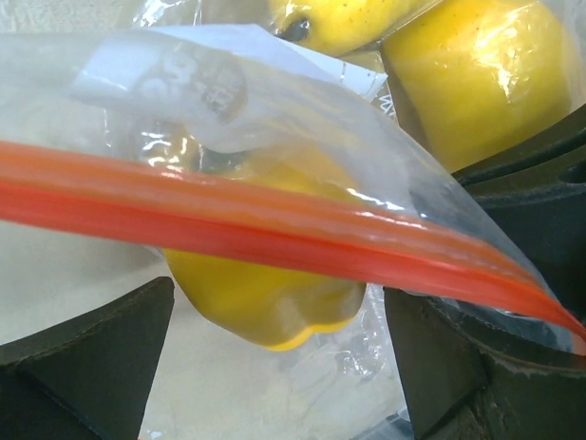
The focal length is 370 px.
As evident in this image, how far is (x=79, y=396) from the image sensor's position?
84 millimetres

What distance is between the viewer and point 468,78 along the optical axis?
0.14 meters

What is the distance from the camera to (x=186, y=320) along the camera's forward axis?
0.18 meters

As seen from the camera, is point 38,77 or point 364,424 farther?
point 364,424

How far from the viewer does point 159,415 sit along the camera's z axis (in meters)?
0.20

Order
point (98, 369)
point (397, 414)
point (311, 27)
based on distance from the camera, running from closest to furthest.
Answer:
1. point (98, 369)
2. point (311, 27)
3. point (397, 414)

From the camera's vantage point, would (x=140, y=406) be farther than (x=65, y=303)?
No

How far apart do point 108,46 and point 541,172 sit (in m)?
0.14

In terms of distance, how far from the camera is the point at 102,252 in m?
0.15

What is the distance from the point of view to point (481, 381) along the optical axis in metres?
0.07

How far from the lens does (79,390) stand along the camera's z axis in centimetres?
8.4

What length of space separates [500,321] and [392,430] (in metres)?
0.22

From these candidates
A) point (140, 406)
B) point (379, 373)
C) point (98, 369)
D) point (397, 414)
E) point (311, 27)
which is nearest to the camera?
point (98, 369)

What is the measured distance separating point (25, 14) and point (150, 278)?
4.15 inches

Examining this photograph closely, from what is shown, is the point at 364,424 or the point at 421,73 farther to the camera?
the point at 364,424

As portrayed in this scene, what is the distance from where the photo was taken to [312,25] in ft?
0.45

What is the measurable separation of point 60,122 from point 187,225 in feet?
0.30

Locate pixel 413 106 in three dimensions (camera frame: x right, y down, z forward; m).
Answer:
(0.054, -0.050, 0.163)

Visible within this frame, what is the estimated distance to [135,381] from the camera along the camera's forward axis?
112 mm

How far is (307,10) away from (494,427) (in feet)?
0.45

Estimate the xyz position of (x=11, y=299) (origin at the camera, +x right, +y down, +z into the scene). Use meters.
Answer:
(-0.111, 0.031, 0.145)

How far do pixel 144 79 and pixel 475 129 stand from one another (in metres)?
0.13

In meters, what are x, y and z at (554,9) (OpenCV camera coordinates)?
(0.148, -0.119, 0.205)
